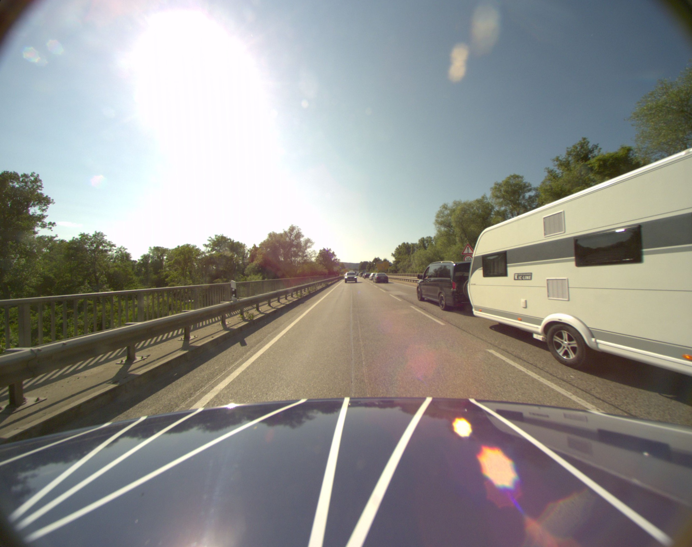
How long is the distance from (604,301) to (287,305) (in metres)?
10.8

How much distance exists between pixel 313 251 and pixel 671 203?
57.8 meters

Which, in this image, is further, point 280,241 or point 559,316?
point 280,241

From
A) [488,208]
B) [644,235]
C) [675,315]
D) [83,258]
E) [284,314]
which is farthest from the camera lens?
[83,258]

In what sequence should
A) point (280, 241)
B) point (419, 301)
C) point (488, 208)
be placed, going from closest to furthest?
1. point (419, 301)
2. point (488, 208)
3. point (280, 241)

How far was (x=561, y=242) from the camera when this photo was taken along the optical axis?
363 cm

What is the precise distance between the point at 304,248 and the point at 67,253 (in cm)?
7198

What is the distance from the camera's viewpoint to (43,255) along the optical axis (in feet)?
163

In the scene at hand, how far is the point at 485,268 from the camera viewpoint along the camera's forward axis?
19.0 ft

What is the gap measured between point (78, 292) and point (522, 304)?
105071mm

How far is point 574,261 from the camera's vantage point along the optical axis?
3.44 metres

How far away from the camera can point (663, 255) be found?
359 cm

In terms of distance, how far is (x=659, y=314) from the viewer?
2517 millimetres

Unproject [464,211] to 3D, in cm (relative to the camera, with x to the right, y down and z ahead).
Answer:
(1709, -946, 3559)

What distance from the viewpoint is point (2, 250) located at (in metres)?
44.9

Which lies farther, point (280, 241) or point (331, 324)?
point (280, 241)

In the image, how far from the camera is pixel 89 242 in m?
66.2

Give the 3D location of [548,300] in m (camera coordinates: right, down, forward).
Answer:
(3.25, 0.40, 3.93)

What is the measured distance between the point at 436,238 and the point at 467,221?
35.4ft

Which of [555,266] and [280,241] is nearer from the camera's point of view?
[555,266]

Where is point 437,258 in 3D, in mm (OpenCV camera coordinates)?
(15697, -3140, 42374)

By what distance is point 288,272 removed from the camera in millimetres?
51810

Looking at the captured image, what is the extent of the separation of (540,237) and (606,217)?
1.08 metres
